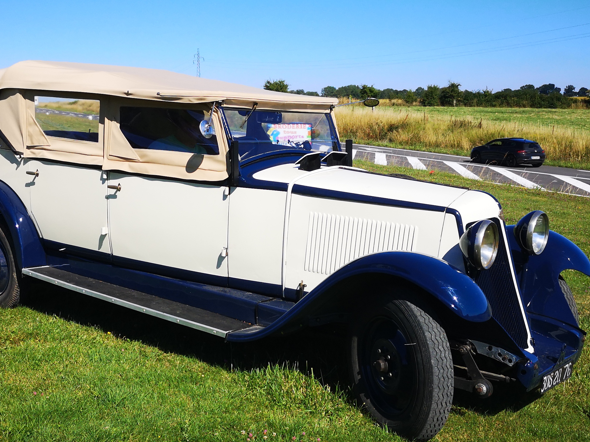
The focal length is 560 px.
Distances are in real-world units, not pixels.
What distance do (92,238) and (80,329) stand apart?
32.2 inches

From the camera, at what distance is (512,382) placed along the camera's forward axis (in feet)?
11.6

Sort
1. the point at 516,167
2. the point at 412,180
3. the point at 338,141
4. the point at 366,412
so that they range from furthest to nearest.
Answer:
the point at 516,167, the point at 338,141, the point at 412,180, the point at 366,412

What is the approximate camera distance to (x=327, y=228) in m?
3.90

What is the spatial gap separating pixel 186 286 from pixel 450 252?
6.40ft

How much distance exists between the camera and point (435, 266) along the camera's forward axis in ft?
10.6

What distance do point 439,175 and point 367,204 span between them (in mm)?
14315

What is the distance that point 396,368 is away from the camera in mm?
3469

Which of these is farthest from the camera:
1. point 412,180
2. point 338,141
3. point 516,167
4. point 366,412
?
point 516,167

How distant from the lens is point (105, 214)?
464 centimetres

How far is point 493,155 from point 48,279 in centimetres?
2271

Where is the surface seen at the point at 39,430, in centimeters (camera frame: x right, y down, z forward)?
(-150, 123, 327)

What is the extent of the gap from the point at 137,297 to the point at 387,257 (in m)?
2.06

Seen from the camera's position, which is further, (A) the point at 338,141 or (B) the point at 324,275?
(A) the point at 338,141

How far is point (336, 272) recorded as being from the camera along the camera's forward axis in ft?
11.2

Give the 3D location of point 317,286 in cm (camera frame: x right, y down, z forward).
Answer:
(14, 40, 349)

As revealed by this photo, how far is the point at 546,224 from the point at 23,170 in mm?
4460

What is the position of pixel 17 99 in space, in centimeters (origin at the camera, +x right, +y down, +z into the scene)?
(-253, -111, 494)

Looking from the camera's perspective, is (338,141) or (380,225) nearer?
(380,225)

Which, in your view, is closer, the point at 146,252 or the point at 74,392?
the point at 74,392

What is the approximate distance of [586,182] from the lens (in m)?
18.9

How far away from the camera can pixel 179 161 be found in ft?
13.9

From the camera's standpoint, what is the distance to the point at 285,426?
347 cm
